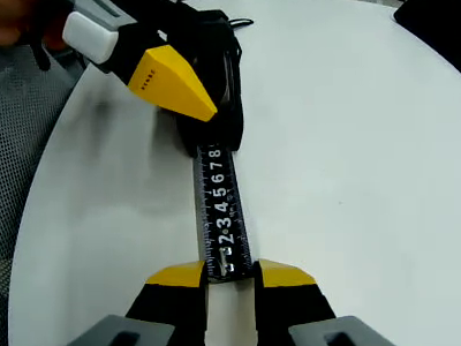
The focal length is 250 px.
Q: From this photo, how wide is the tape measure? Report lengths in cm.
A: I'd put it at 2.5 centimeters.
Q: Depth of the tape measure from the viewer? Report lengths in cm.
A: Somewhere near 11.4 centimeters.
